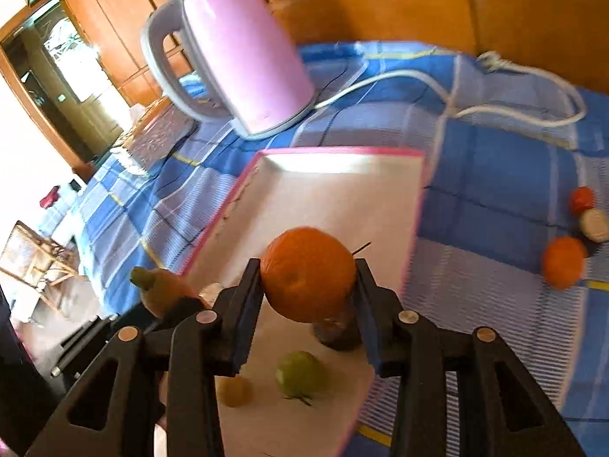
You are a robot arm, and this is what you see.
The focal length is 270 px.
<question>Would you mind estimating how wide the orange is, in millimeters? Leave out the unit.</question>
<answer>39</answer>
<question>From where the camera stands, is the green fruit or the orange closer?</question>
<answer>orange</answer>
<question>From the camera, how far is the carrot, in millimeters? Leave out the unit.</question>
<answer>125</answer>
